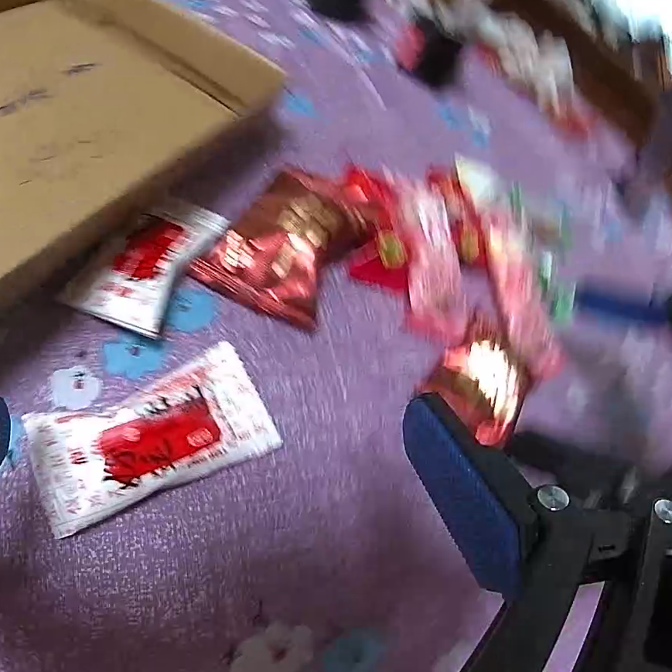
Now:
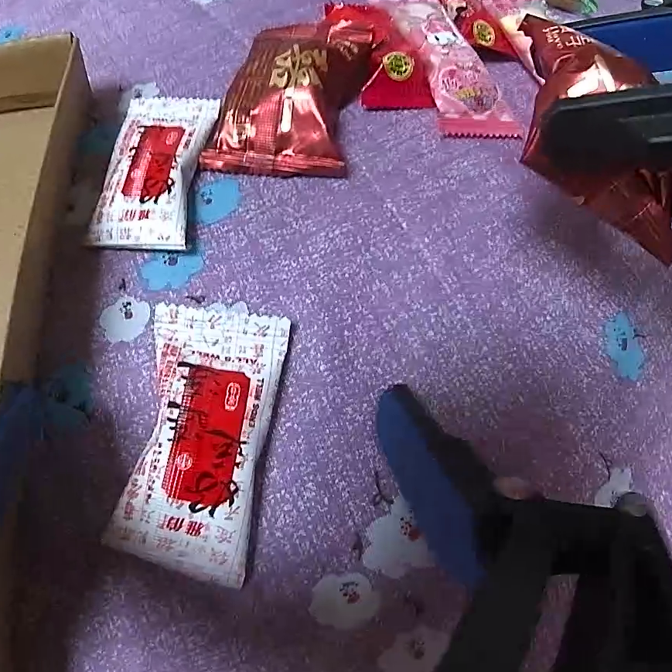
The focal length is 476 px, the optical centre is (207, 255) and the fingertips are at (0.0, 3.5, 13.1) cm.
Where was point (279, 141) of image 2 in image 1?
[267, 279]
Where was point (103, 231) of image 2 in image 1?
[79, 293]
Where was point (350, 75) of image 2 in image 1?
[348, 241]
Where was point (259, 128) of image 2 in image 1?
[255, 261]
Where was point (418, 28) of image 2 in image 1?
[420, 223]
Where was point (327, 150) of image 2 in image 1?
[306, 306]
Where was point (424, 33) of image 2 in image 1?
[423, 230]
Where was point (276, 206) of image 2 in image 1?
[242, 338]
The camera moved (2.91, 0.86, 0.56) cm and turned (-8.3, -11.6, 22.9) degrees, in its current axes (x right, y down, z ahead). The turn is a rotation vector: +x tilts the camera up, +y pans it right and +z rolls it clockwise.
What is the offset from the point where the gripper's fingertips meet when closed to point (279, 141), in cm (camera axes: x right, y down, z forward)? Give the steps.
Same point in image 1: (267, 279)
Lens distortion: small
Corrected for the turn = (267, 279) rotated by (8.3, 11.6, -22.9) degrees = (358, 164)
Shift in x = 358 - 279 = 79 px
Pixels from centre = 358 - 207 = 151 px
Depth = (focal length · move right - pixels from centre · move ahead) / shift = (476 · 2.91 - 151 · 0.56) / 79 = (1385.16 - 84.56) / 79 = 1300.6 / 79 = 16.5 cm
Right of the camera ≈ 2.6 cm
Down from the camera ≈ -4.1 cm
From the fingertips = (right, down, depth) - fingertips = (2.6, -4.1, 16.5) - (0.0, 3.5, 13.1) = (2.6, -7.6, 3.4) cm
Between the fingers? no
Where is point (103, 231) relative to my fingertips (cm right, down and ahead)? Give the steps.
Same point in image 1: (79, 293)
Lens distortion: small
Corrected for the turn = (79, 293) rotated by (8.3, 11.6, -22.9) degrees = (187, 252)
Shift in x = 187 - 103 = 84 px
Pixels from centre = 187 - 207 = -20 px
Depth = (focal length · move right - pixels from centre · move ahead) / shift = (476 · 2.91 - (-20) · 0.56) / 84 = (1385.16 - (-11.2)) / 84 = 1396.36 / 84 = 16.6 cm
Right of the camera = (x - centre x) · depth / focal length = (103 - 207) · 16.6 / 476 = -3.6 cm
Down from the camera = (y - centre y) · depth / focal length = (231 - 255) · 16.6 / 476 = -0.8 cm
From the fingertips = (right, down, depth) - fingertips = (-3.6, -0.8, 16.6) - (0.0, 3.5, 13.1) = (-3.6, -4.3, 3.5) cm
Between the fingers? no
